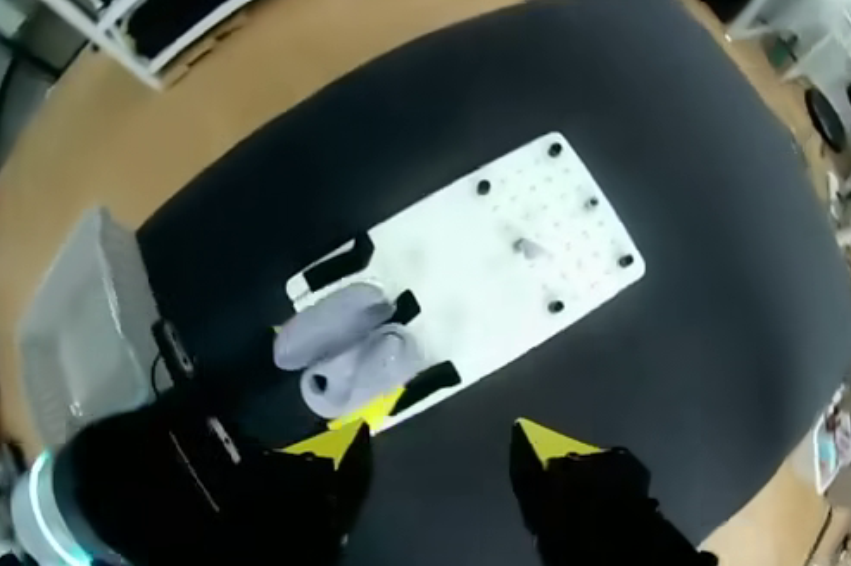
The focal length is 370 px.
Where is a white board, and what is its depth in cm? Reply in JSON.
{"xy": [489, 261], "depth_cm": 31.2}
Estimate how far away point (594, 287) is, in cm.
31.0
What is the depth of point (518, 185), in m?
0.319
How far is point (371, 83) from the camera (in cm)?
33.7
